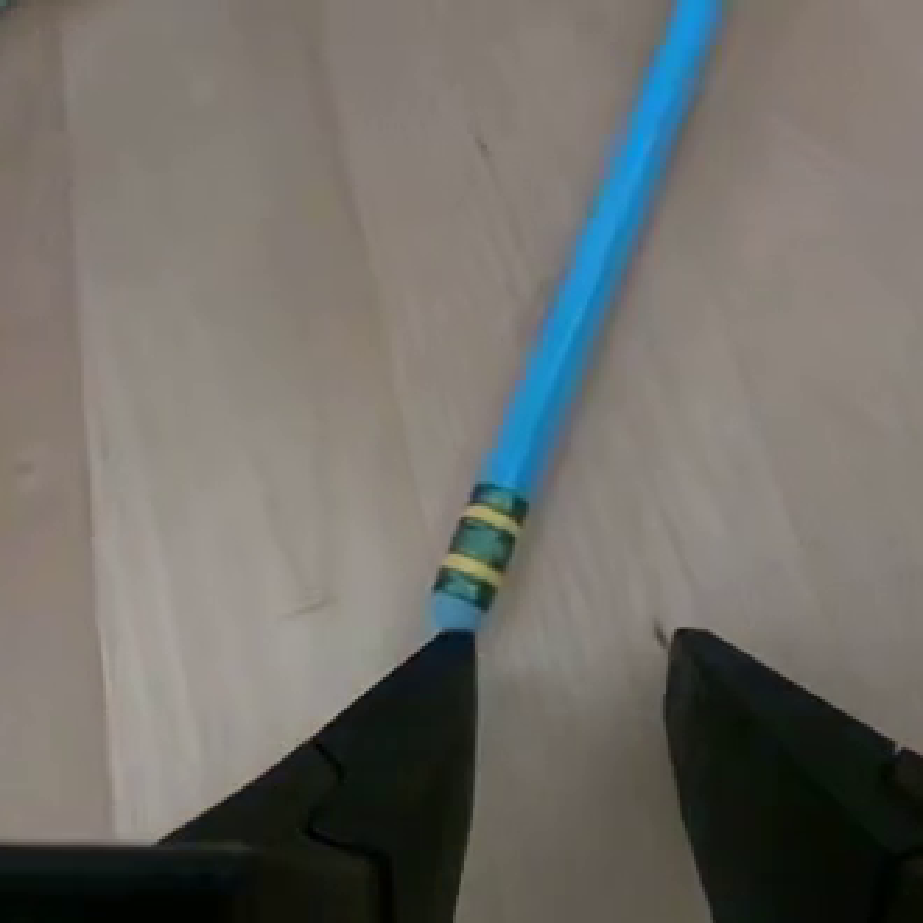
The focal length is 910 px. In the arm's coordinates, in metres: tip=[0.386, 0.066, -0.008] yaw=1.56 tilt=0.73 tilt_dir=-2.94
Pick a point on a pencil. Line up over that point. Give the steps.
Pencil: pixel (574, 309)
Where the gripper would land: (581, 674)
Gap right in the image: about 0.001 m
Gap up in the image: about 0.050 m
Image right, in the arm's axes = (cos(yaw), sin(yaw)) = (cos(1.56), sin(1.56)) = (0.011, 1.000)
Image up, in the arm's axes = (-sin(yaw), cos(yaw)) = (-1.000, 0.011)
Move = gap right * image right + gap up * image up = 0.001 * (0.011, 1.000) + 0.050 * (-1.000, 0.011) = (-0.050, 0.002) m
Goal = tip + move = (0.386, 0.066) + (-0.050, 0.002) = (0.336, 0.068) m
Length of the move = sqrt((-0.050)^2 + 0.002^2) = 0.050 m
Lined up before moving (within 0.02 m)? 0.050 >= 0.02, so no
